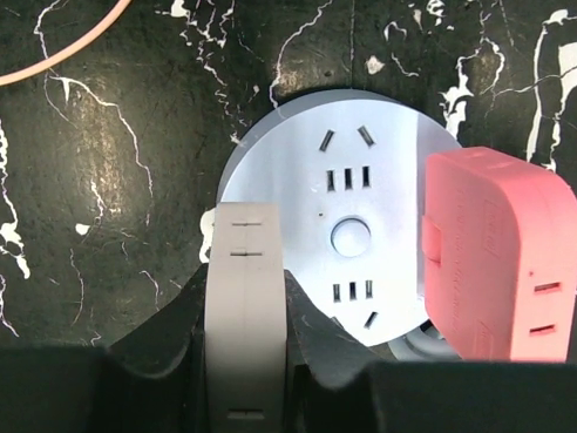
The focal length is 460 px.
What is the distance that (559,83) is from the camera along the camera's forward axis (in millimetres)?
190

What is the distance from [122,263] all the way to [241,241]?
108 mm

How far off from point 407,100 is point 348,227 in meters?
0.058

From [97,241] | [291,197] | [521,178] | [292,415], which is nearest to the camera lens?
[292,415]

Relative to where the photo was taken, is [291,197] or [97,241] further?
[97,241]

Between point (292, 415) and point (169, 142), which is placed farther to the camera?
point (169, 142)

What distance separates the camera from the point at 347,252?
0.172 meters

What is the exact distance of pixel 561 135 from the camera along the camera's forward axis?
0.197m

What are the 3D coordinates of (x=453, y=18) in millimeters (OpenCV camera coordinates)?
(62, -75, 176)

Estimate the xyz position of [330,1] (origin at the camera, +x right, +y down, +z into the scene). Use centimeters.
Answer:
(1.5, -7.9, 16.9)

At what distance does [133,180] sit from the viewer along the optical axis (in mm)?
184

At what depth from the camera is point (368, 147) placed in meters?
0.160

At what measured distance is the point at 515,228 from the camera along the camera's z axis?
115mm

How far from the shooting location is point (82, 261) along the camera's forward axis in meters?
0.194

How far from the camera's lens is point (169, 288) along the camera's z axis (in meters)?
0.203

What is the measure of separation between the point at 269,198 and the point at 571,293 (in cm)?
9.3

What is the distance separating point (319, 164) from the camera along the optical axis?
160 mm

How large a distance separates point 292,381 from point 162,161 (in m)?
0.120

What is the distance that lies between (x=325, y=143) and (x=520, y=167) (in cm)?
6.0

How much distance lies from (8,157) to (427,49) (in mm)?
170

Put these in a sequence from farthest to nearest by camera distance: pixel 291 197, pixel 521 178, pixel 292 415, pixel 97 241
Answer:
pixel 97 241 > pixel 291 197 > pixel 521 178 > pixel 292 415

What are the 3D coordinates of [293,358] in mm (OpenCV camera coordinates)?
(1, 27, 87)

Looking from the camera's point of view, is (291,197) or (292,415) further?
(291,197)
